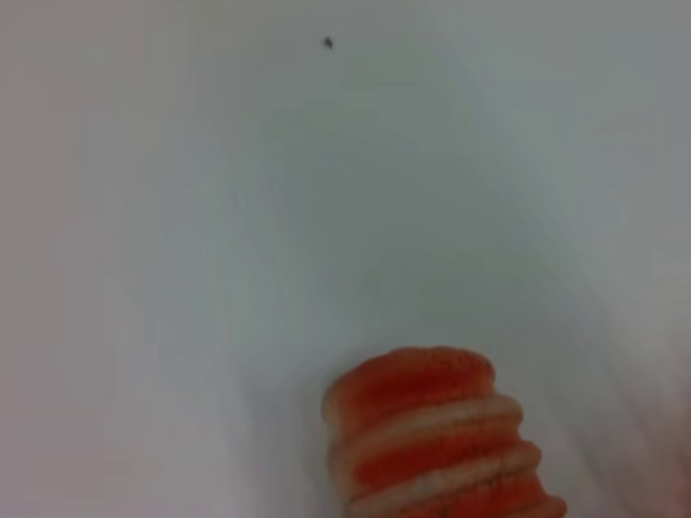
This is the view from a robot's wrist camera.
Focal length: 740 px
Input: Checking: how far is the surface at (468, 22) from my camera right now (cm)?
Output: About 34.5 cm.
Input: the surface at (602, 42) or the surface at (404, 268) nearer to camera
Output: The surface at (404, 268).
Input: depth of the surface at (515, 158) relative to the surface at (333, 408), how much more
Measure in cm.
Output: About 10.2 cm.
